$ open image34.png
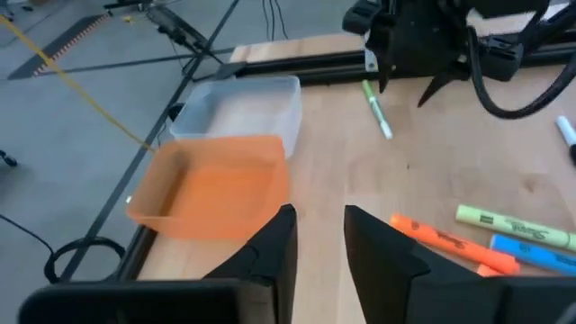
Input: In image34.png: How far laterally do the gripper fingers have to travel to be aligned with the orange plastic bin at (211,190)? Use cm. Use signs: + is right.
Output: -12.5
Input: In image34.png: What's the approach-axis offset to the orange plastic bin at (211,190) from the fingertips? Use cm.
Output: 29.0
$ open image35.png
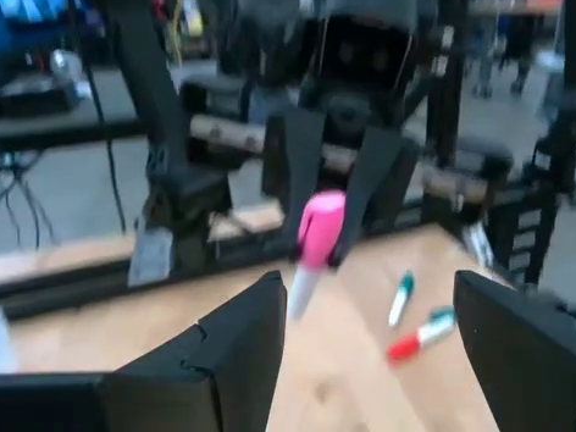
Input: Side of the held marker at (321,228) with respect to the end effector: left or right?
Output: left
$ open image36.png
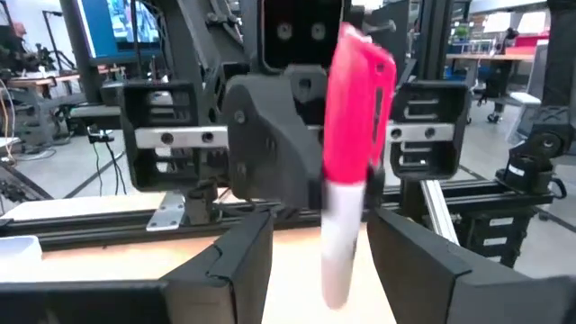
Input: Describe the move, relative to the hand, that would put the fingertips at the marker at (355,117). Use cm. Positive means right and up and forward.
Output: 0.5, 4.3, -2.9
